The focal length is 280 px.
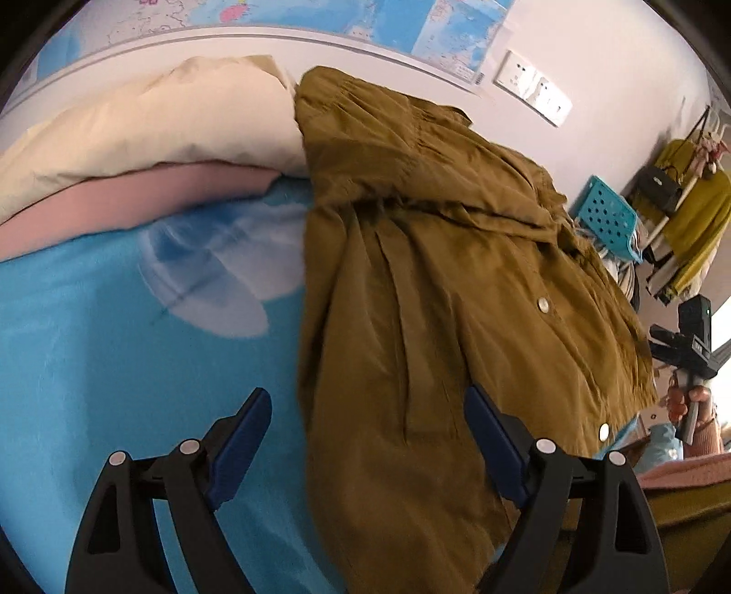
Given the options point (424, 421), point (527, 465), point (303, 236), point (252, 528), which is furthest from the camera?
point (303, 236)

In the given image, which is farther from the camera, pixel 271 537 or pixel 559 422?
pixel 559 422

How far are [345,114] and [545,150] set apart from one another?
1.933 ft

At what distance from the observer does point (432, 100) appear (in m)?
0.378

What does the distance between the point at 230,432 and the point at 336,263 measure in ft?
0.384

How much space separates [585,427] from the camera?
15.0 centimetres

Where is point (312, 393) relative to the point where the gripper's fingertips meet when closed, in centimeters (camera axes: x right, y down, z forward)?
(-2.5, 0.5, 0.1)

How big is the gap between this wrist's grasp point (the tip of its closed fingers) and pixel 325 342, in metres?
0.030

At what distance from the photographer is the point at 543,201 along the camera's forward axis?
1.182 feet

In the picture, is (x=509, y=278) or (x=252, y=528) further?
(x=509, y=278)

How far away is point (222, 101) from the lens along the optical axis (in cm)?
14.4

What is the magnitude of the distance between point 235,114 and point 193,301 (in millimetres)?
137

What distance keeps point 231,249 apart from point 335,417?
0.126m

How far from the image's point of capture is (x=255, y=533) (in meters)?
0.087

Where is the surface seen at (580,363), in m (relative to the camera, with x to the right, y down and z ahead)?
(0.186, 0.045, 0.190)

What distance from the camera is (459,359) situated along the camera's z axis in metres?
0.152

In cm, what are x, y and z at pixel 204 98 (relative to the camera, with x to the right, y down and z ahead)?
(-11.5, -15.3, 13.4)

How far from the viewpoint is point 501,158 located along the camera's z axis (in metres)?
0.306

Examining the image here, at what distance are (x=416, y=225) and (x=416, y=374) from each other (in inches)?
5.12

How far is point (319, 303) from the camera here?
155 millimetres

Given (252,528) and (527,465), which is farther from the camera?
(252,528)

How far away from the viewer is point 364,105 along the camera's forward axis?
0.243 m

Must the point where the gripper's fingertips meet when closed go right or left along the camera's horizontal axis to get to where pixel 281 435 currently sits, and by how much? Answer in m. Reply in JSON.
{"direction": "left", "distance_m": 0.039}

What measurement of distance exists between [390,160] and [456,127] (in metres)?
0.172

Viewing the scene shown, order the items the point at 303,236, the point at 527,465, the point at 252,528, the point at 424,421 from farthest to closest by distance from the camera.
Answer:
the point at 303,236, the point at 424,421, the point at 252,528, the point at 527,465

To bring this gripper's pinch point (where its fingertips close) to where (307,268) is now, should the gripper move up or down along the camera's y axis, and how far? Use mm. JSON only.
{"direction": "up", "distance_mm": 61}

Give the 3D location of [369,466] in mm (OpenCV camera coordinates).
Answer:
(2, 67, 109)
